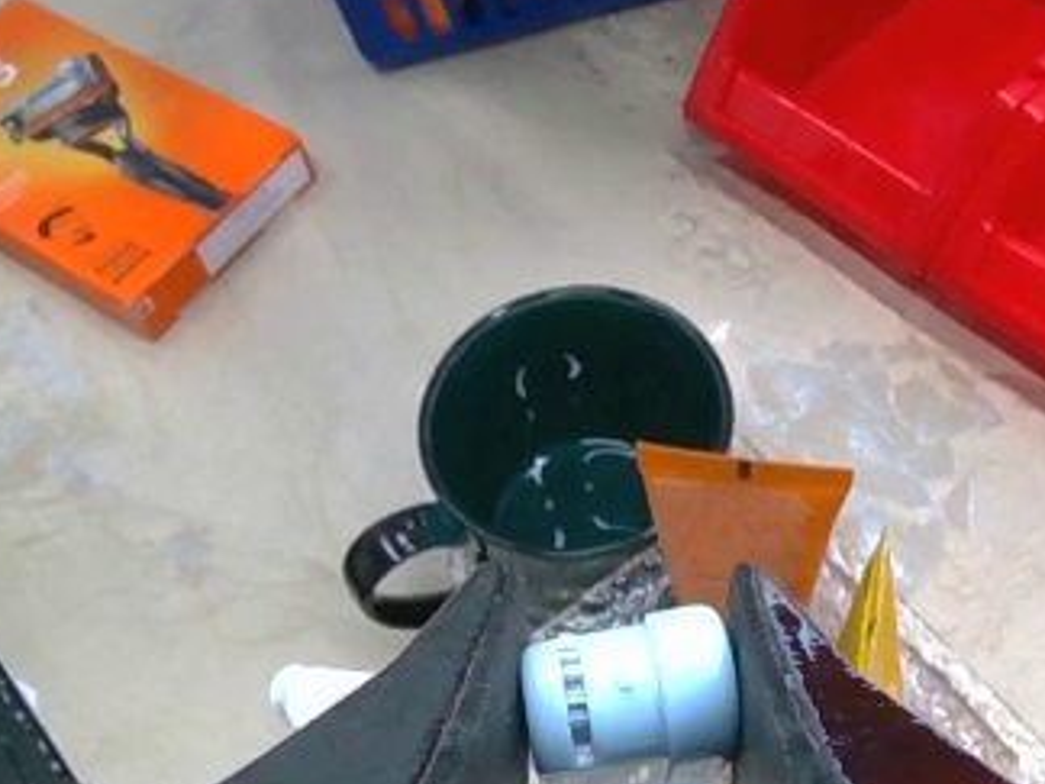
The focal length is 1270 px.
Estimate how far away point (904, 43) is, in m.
0.54
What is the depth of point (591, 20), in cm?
56.6
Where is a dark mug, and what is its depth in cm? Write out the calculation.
Pixel: (543, 398)
Opposite edges: (404, 628), (664, 303)
Size in the image = √((664 − 404)² + (628 − 303)²) = 416 px
Physical size ≈ 12.5 cm
Distance from the camera = focal length × physical size ÷ size in the image = 1270 × 12.5 ÷ 416 = 38.2 cm
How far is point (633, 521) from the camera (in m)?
0.42
